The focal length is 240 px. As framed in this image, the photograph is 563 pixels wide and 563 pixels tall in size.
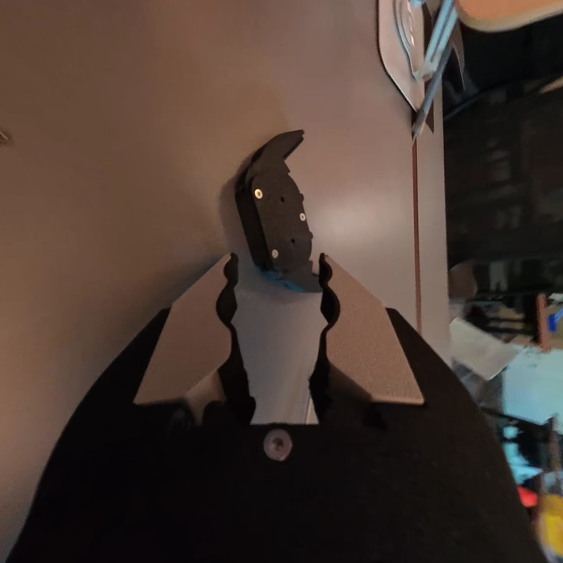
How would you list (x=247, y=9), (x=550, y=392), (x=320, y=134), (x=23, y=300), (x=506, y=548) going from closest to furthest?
1. (x=506, y=548)
2. (x=23, y=300)
3. (x=247, y=9)
4. (x=320, y=134)
5. (x=550, y=392)

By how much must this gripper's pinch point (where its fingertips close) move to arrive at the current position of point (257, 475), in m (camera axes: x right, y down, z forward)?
(-0.004, 0.052, -0.107)

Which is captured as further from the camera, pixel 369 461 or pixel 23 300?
pixel 23 300

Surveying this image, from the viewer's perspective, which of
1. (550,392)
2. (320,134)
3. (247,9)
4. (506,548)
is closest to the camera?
(506,548)

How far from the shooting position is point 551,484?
8.820ft

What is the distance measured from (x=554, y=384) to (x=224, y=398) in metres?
7.26

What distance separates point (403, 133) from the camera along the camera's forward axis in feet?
1.22

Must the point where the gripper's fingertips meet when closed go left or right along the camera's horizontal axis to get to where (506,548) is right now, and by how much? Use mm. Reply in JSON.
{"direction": "right", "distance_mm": 38}

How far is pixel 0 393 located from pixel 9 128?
0.351 ft

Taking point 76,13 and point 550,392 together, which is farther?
point 550,392

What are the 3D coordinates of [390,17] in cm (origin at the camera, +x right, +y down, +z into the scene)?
(15.9, -38.3, 34.3)

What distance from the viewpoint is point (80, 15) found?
4.44 inches

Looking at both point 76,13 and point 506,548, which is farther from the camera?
point 76,13

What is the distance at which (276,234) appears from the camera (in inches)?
6.43

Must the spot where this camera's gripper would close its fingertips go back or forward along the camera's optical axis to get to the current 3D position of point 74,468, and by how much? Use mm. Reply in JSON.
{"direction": "back", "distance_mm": 103}

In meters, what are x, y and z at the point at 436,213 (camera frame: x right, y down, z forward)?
(0.303, -0.133, 0.463)

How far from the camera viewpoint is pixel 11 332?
0.314ft

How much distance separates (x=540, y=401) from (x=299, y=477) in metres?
7.33

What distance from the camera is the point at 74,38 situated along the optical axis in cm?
11.1

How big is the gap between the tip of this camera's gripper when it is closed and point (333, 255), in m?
0.10

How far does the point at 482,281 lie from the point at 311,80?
2096mm

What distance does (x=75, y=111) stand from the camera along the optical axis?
0.363ft

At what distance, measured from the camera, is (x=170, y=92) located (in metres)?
0.14

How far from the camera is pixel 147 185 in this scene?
0.427 feet

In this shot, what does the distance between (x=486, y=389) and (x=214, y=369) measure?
538.9 cm

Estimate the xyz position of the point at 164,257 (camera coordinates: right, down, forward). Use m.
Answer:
(-0.067, -0.014, 0.135)

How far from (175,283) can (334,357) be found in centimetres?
10.4
